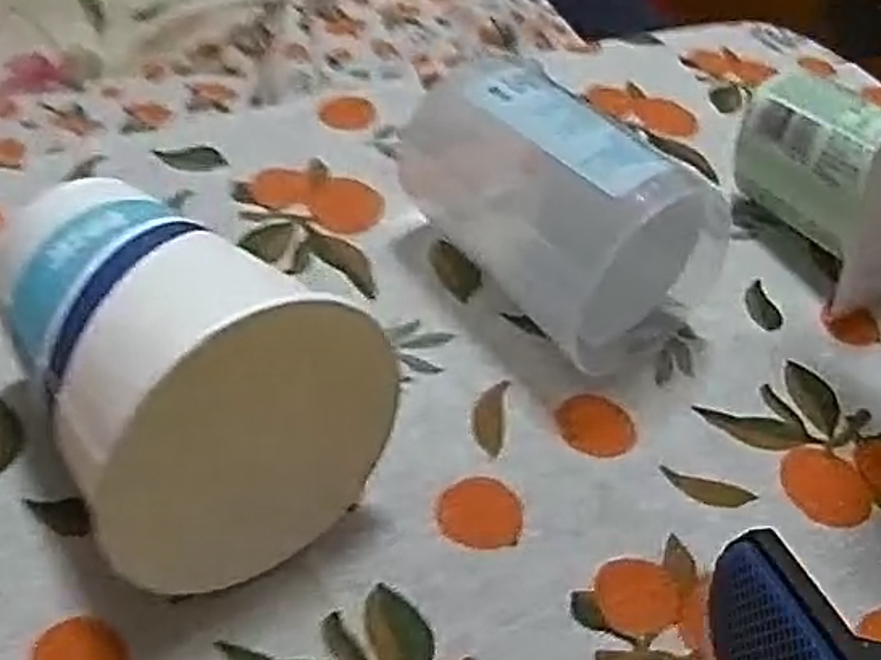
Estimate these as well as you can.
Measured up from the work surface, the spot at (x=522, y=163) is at five centimetres.
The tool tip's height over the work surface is eight centimetres.
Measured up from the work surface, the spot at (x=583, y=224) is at five centimetres.
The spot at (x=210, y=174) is zero centimetres above the work surface.
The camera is nineteen centimetres above the work surface.
